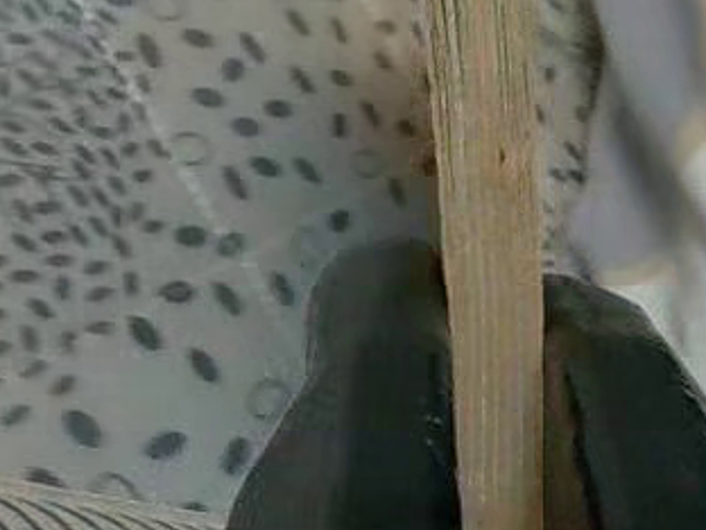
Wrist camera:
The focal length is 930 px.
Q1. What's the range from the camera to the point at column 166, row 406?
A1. 193 millimeters

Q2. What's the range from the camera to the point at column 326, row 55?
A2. 258 millimeters

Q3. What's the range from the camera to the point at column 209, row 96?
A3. 227 millimeters

